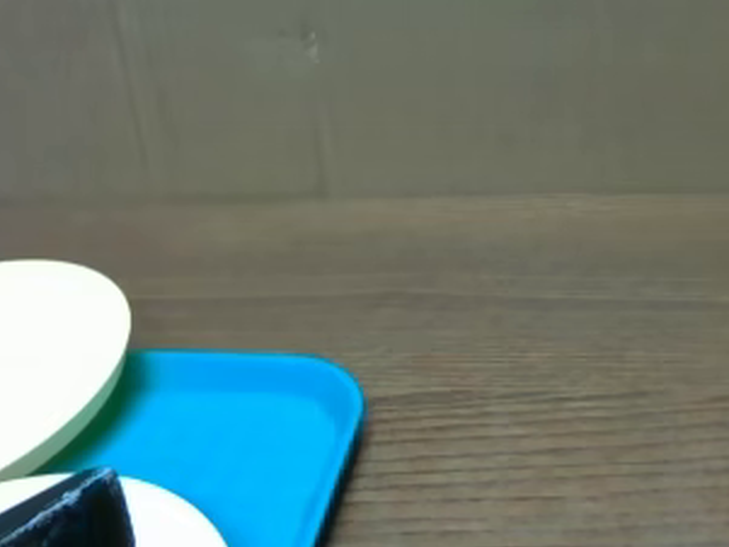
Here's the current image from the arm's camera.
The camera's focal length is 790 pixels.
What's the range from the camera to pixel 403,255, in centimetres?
Around 55.0 centimetres.
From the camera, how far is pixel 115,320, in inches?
Around 17.4 inches.
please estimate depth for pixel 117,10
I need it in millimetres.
Around 624 millimetres.
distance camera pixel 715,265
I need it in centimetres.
Around 49.0 centimetres.
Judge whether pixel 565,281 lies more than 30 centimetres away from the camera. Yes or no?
Yes.
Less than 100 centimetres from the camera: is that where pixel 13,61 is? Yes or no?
Yes.
